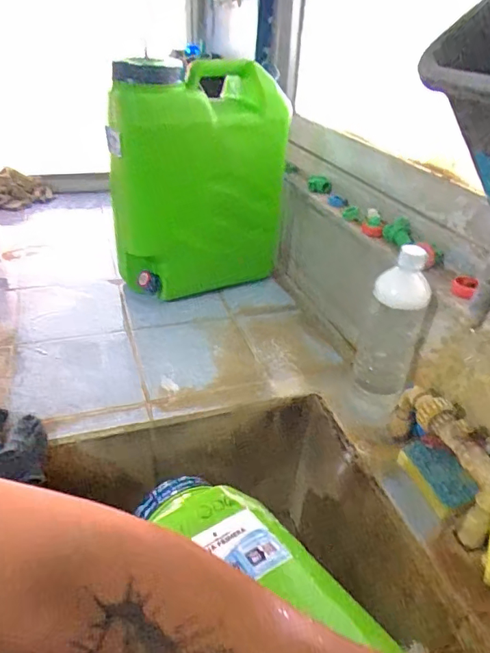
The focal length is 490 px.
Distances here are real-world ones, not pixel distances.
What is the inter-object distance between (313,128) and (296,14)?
0.29 meters

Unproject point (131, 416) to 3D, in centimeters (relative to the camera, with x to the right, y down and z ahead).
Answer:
(-17.1, 13.6, 73.4)

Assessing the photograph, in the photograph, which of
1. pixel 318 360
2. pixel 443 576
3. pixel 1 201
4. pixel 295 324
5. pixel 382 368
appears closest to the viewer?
pixel 443 576

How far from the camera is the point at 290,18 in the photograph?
1.27m

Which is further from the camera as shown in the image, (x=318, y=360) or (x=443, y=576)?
(x=318, y=360)

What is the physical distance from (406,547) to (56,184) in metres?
1.52

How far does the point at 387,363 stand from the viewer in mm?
726

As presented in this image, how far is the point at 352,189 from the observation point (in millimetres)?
1002

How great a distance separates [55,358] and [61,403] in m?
0.12

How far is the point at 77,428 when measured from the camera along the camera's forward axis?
2.321 feet

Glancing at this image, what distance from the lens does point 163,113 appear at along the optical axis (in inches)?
31.94

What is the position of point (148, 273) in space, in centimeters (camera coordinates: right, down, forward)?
(-20.1, -11.0, 100.6)

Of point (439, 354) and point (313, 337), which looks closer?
point (439, 354)

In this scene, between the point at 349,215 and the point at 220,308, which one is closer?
the point at 349,215

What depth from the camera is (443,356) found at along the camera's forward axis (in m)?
0.68

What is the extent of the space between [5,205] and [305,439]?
3.994 ft

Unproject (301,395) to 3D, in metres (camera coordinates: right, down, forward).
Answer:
(0.094, 0.115, 0.809)

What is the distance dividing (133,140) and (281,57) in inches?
26.24

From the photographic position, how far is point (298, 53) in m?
1.30

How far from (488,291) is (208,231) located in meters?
0.65

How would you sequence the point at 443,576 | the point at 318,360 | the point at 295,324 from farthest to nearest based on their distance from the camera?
the point at 295,324 > the point at 318,360 > the point at 443,576

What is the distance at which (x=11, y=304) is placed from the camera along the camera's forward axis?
102.4 cm

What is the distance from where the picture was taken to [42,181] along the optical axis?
1.64 meters
